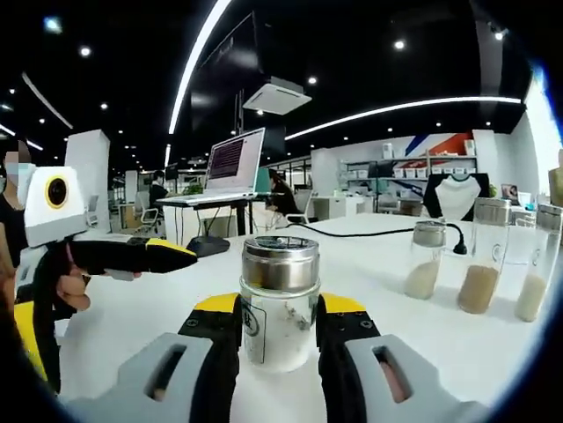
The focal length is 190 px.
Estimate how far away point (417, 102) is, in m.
2.301
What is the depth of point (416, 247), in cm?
16.7
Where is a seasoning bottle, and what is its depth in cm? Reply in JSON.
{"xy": [280, 282], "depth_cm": 8.4}
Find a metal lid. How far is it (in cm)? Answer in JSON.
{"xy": [278, 263], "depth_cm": 8.4}
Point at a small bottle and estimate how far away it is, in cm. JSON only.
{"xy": [428, 235], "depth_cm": 15.3}
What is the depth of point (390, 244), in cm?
38.7
